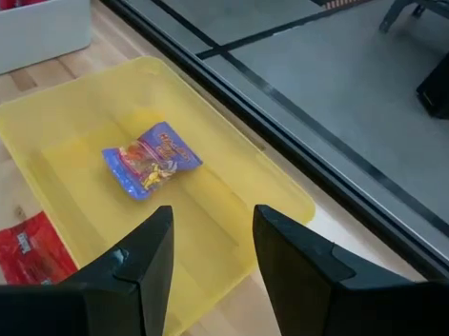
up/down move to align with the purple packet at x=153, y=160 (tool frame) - Down: 5.1 centimetres
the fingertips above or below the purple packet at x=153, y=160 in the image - Below
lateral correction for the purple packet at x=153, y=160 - Left: 5.4 centimetres
